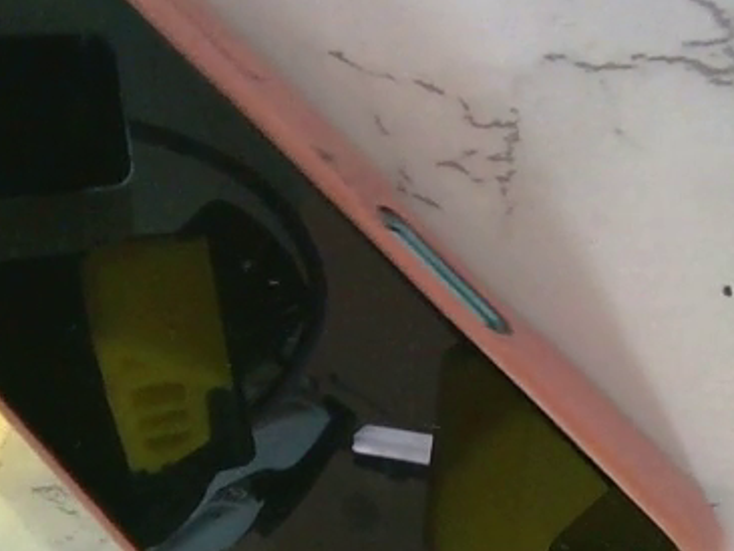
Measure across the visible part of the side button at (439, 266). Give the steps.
True size ≈ 2.1 cm
Edges: (382, 209), (505, 332)
Apparent size = √((505 − 382)² + (332 − 209)²) = 174 px
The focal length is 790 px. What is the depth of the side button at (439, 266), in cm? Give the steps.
Distance from the camera = focal length × true size ÷ apparent size = 790 × 2.1 ÷ 174 = 9.5 cm
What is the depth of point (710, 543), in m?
0.090
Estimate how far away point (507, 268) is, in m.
0.096
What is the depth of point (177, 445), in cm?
11.6
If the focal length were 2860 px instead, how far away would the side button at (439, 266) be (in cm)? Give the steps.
Distance from the camera = focal length × true size ÷ apparent size = 2860 × 2.1 ÷ 174 = 34.5 cm
